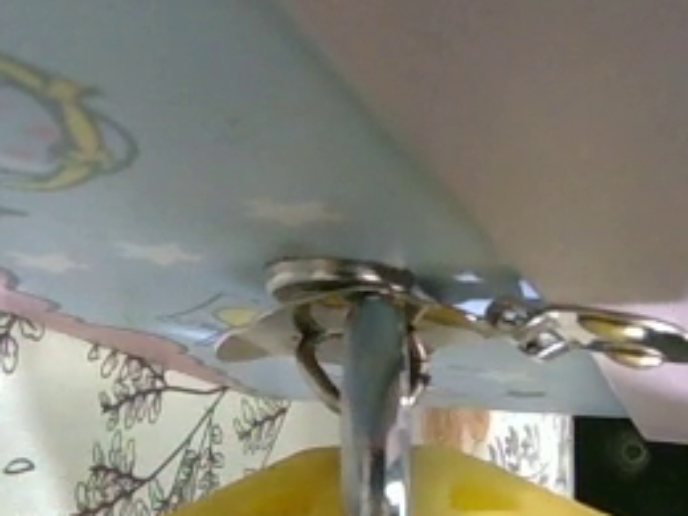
Is point (x=123, y=430) at a shallower depth than point (x=83, y=165)? Reply YES or NO. Answer: NO
Point (x=48, y=279) vs point (x=252, y=218), which is nearer the lens? Answer: point (x=252, y=218)
Depth reading at point (x=329, y=199)? [millimeters] Roughly is fine. Answer: 70 mm
